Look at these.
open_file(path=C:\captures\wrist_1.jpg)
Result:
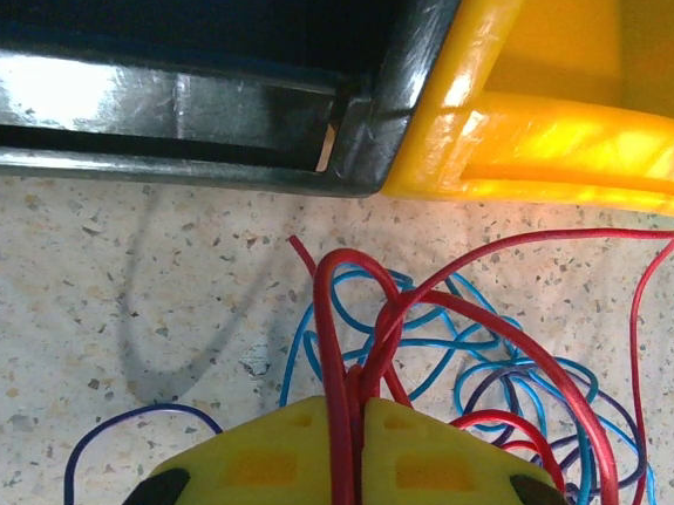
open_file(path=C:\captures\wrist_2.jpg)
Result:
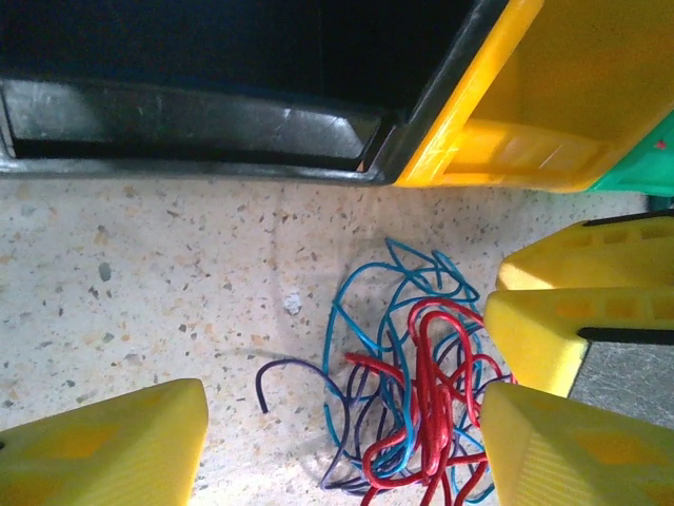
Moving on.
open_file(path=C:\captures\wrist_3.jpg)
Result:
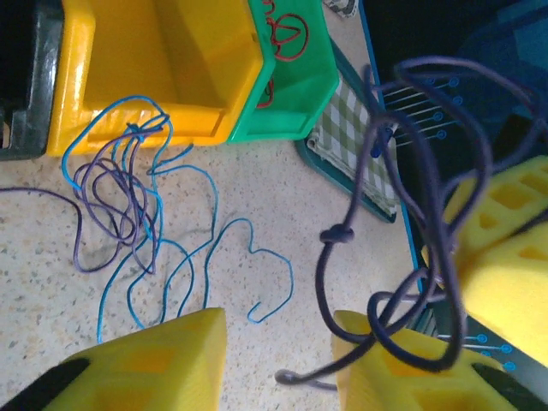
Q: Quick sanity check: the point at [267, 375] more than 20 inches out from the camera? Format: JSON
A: {"value": false}
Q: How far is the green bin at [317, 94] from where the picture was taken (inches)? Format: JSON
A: {"value_in": 12.6}
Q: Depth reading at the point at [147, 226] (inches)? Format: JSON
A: {"value_in": 8.0}
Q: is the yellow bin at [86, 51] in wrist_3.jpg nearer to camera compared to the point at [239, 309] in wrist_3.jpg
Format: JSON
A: {"value": true}
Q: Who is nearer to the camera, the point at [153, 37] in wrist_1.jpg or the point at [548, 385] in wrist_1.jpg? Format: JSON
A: {"value": "point at [153, 37] in wrist_1.jpg"}
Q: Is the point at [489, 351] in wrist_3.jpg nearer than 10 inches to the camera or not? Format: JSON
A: {"value": false}
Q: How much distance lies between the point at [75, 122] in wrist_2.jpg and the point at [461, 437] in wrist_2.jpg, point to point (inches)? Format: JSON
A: {"value_in": 8.0}
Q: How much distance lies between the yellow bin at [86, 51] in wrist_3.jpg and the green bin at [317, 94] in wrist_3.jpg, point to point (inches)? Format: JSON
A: {"value_in": 8.8}
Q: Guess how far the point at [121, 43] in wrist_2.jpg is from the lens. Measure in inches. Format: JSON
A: {"value_in": 4.8}
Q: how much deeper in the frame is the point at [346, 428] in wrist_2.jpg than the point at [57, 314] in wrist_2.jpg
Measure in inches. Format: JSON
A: {"value_in": 1.9}
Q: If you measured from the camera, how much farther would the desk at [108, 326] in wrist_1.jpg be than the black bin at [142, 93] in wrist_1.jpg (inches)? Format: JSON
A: {"value_in": 1.3}
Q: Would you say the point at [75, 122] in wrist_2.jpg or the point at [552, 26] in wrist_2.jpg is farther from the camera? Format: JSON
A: {"value": "point at [552, 26] in wrist_2.jpg"}
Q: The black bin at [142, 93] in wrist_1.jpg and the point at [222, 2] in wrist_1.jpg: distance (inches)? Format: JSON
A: {"value_in": 2.3}
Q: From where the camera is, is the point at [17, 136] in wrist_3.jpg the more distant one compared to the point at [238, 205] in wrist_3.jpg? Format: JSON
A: {"value": false}
